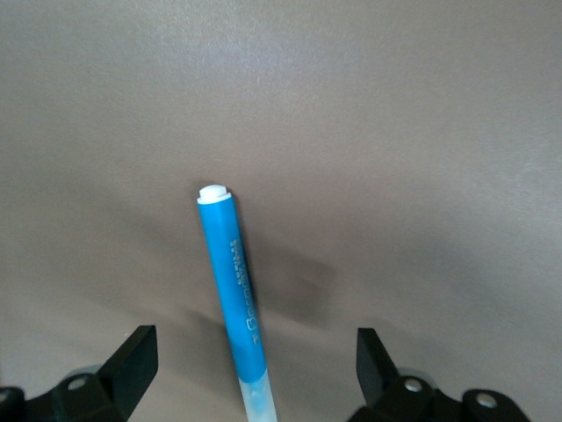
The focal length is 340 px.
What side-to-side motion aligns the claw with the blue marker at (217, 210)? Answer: Left by 1.7 centimeters
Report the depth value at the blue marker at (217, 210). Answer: 14.3 centimeters
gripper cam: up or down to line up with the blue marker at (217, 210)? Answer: Up
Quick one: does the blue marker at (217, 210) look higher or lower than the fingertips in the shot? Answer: Higher
